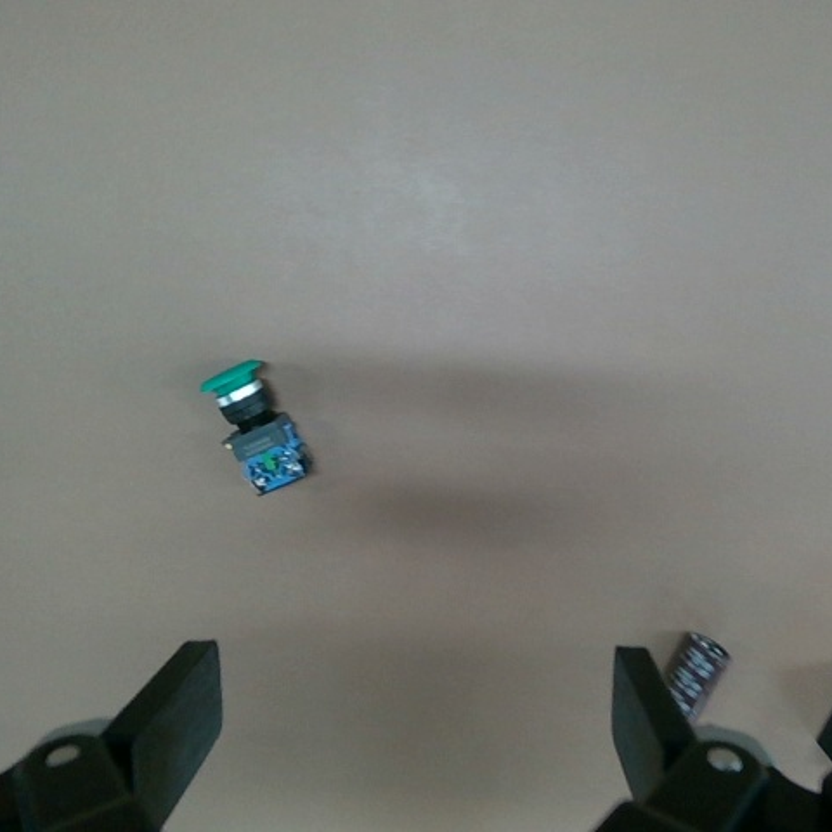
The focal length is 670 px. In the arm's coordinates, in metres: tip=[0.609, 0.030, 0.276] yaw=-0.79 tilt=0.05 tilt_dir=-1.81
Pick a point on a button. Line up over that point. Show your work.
Button: at (266, 434)
Going straight down, the gripper lands at: (434, 442)
Error right in the picture ≈ -0.101 m
Error up in the picture ≈ 0.013 m
Picture right, in the arm's axes = (cos(yaw), sin(yaw)) = (cos(-0.79), sin(-0.79)) = (0.704, -0.710)
Picture up, in the arm's axes = (-sin(yaw), cos(yaw)) = (0.710, 0.704)
Move = error right * picture right + error up * picture up = -0.101 * (0.704, -0.710) + 0.013 * (0.710, 0.704) = (-0.062, 0.081) m
Target = tip + move = (0.609, 0.030) + (-0.062, 0.081) = (0.547, 0.111) m
Length of the move = sqrt((-0.062)^2 + 0.081^2) = 0.102 m
Lined up to begin with (within 0.02 m)? 0.102 >= 0.02, so no
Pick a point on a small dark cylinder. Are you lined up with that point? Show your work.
Small dark cylinder: at (699, 668)
Going straight down, the gripper lands at: (434, 442)
Error right in the picture ≈ 0.176 m
Error up in the picture ≈ -0.156 m
Picture right, in the arm's axes = (cos(yaw), sin(yaw)) = (cos(-0.79), sin(-0.79)) = (0.704, -0.710)
Picture up, in the arm's axes = (-sin(yaw), cos(yaw)) = (0.710, 0.704)
Move = error right * picture right + error up * picture up = 0.176 * (0.704, -0.710) + (-0.156) * (0.710, 0.704) = (0.013, -0.235) m
Target = tip + move = (0.609, 0.030) + (0.013, -0.235) = (0.622, -0.205) m
Length of the move = sqrt(0.013^2 + (-0.235)^2) = 0.235 m
Lined up (within 0.02 m)? 0.235 >= 0.02, so no
